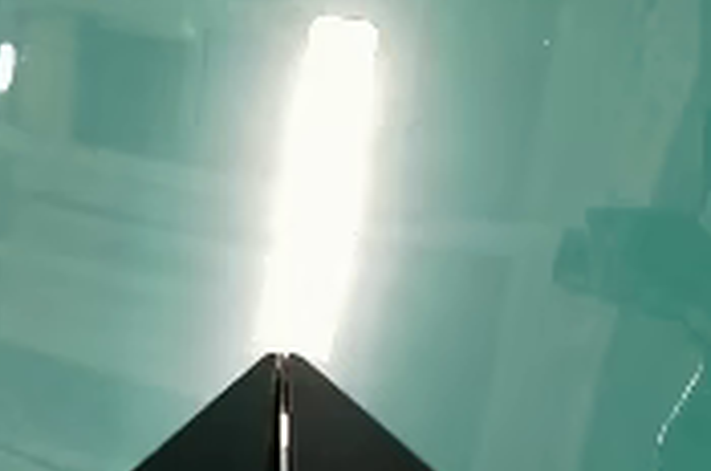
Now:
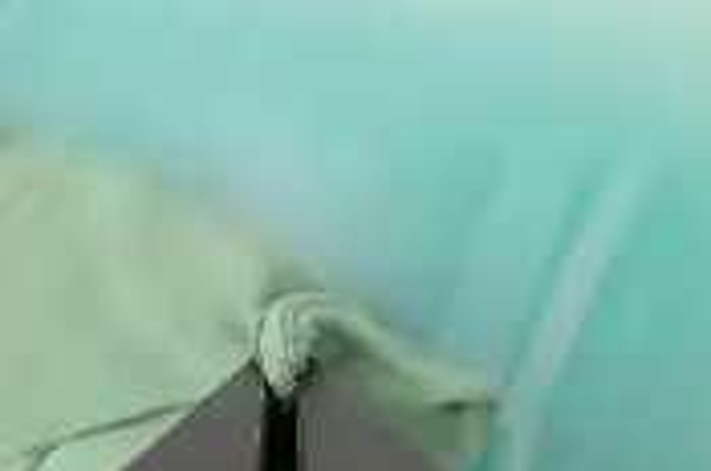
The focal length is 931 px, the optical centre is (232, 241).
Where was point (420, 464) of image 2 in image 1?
on the gripper
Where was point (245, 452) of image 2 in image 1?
on the gripper
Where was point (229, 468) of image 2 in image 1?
on the gripper
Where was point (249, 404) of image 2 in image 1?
on the gripper
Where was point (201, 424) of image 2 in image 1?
on the gripper
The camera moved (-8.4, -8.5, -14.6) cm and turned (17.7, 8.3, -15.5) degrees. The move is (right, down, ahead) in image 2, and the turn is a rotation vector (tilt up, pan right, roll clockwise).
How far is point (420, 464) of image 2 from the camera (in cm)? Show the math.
Same point in image 1: it moves with the camera, so can't triangulate
Depth ≈ 12.2 cm
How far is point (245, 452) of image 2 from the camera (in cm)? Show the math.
Same point in image 1: it moves with the camera, so can't triangulate
Depth ≈ 12.5 cm
